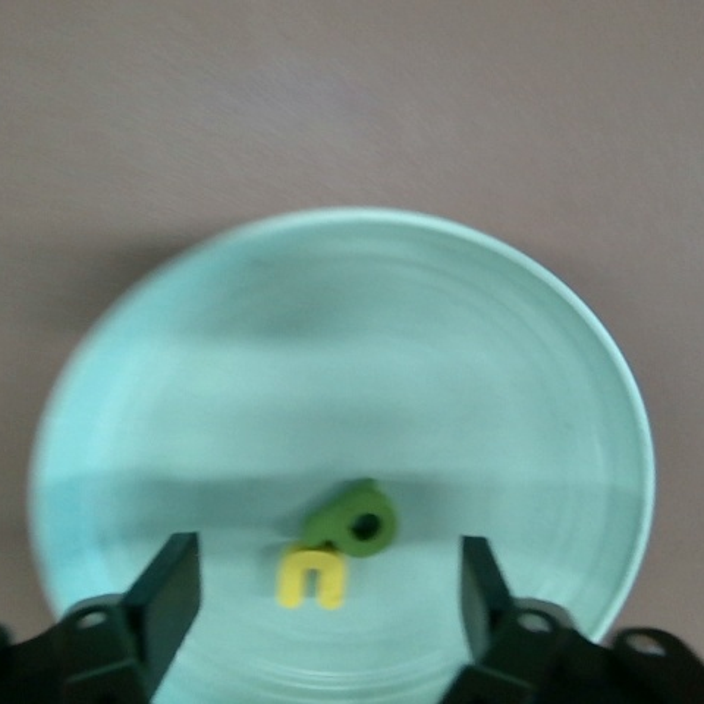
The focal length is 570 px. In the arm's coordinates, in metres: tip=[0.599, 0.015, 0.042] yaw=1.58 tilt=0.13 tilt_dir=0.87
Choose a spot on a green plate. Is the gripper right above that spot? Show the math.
Green plate: at (317, 351)
Where the gripper would land: (329, 502)
Offset right in the image: about -0.003 m
Offset up in the image: about 0.054 m
Image right, in the arm's axes = (cos(yaw), sin(yaw)) = (cos(1.58), sin(1.58)) = (-0.009, 1.000)
Image up, in the arm's axes = (-sin(yaw), cos(yaw)) = (-1.000, -0.009)
Move = offset right * image right + offset up * image up = -0.003 * (-0.009, 1.000) + 0.054 * (-1.000, -0.009) = (-0.054, -0.003) m
New position = tip + move = (0.599, 0.015) + (-0.054, -0.003) = (0.545, 0.012) m
Distance to move = sqrt((-0.054)^2 + (-0.003)^2) = 0.054 m
Lined up (within 0.02 m)? 0.054 >= 0.02, so no
